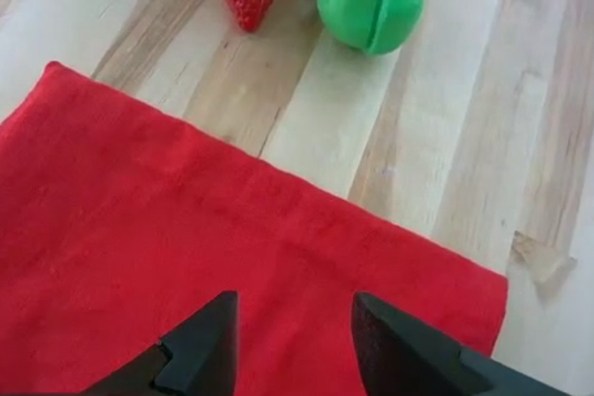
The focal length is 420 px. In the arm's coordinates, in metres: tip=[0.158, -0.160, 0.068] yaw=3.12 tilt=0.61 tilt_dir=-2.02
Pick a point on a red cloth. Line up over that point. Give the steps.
Red cloth: at (107, 217)
Going straight down, the gripper lands at: (235, 313)
Gap right in the picture ≈ -0.055 m
Gap up in the picture ≈ 0.040 m
Picture right, in the arm's axes = (cos(yaw), sin(yaw)) = (cos(3.12), sin(3.12)) = (-1.000, 0.022)
Picture up, in the arm's axes = (-sin(yaw), cos(yaw)) = (-0.022, -1.000)
Move = gap right * picture right + gap up * picture up = -0.055 * (-1.000, 0.022) + 0.040 * (-0.022, -1.000) = (0.054, -0.041) m
Target = tip + move = (0.158, -0.160) + (0.054, -0.041) = (0.212, -0.201) m
Distance to move = sqrt(0.054^2 + (-0.041)^2) = 0.068 m
Lined up before moving (within 0.02 m)? 0.068 >= 0.02, so no
